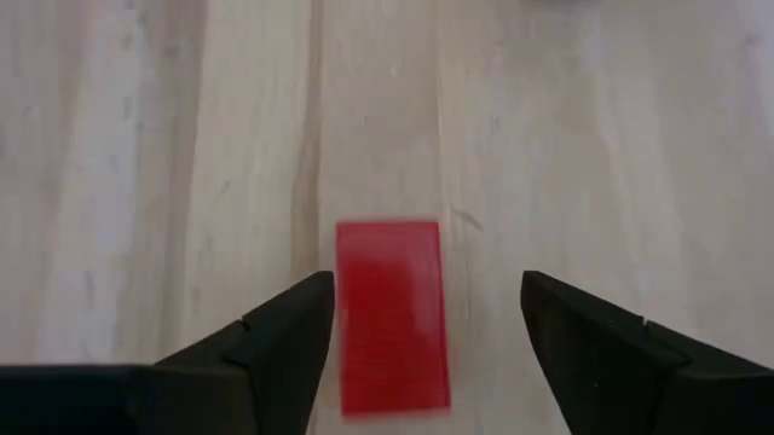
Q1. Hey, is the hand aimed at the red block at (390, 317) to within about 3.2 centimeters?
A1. Yes.

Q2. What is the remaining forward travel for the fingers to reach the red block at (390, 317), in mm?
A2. ~6 millimeters.

